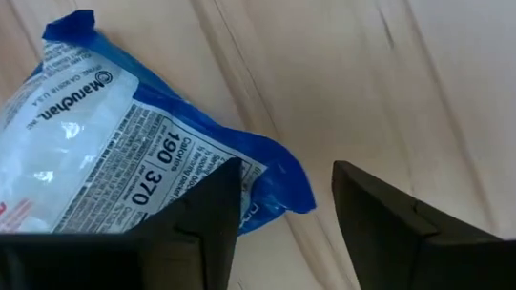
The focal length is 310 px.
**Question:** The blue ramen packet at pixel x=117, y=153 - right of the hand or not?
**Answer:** no

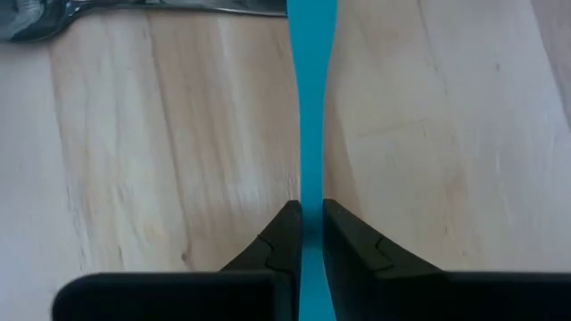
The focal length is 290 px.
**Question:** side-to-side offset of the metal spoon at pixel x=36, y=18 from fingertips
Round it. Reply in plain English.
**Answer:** Approximately 0.12 meters to the left.

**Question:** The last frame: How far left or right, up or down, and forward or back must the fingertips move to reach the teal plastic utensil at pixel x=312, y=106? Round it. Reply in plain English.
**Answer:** Shift 0.00 meters to the left, 0.04 meters up and 0.01 meters forward.

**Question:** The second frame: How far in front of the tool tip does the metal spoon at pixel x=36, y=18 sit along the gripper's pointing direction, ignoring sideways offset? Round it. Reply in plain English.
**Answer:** Something like 0.05 meters.

